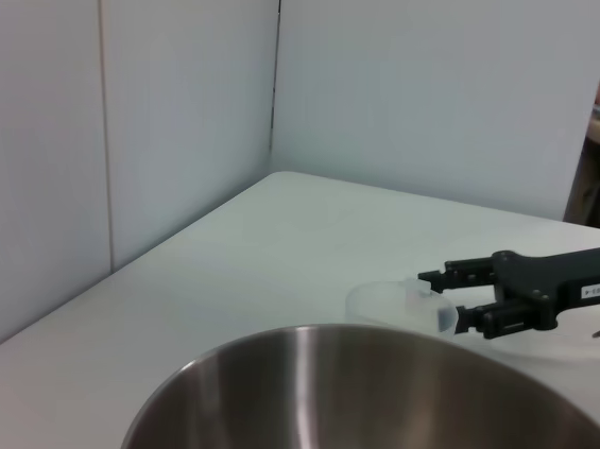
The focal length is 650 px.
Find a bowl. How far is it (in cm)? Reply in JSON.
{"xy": [345, 418], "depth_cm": 37.1}
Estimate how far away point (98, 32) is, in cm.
52.4
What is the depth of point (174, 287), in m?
0.59
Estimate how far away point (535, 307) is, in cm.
45.3
